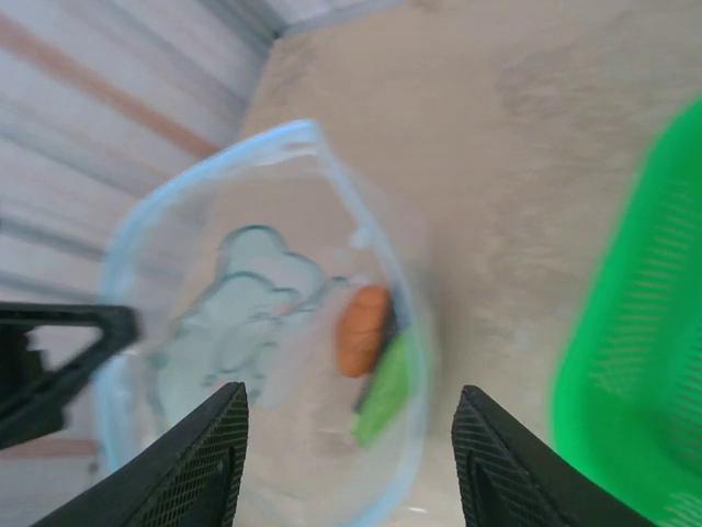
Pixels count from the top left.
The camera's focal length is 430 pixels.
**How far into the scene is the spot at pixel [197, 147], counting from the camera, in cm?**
74.5

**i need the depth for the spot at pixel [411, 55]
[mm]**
539

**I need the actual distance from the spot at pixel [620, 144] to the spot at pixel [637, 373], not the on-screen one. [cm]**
19.4

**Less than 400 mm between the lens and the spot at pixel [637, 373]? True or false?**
true

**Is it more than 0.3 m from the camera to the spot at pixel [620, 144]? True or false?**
true

